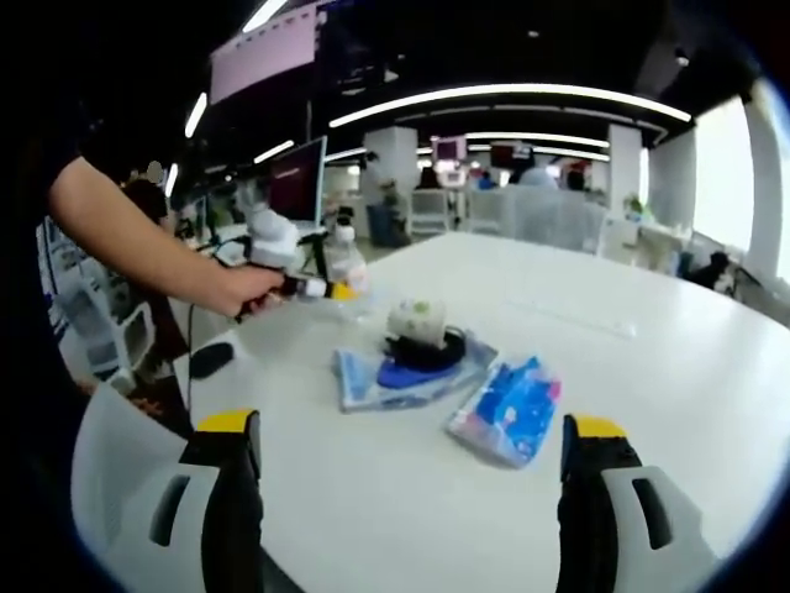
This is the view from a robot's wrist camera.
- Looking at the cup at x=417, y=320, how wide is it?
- 56 millimetres
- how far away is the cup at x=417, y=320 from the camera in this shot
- 364 millimetres
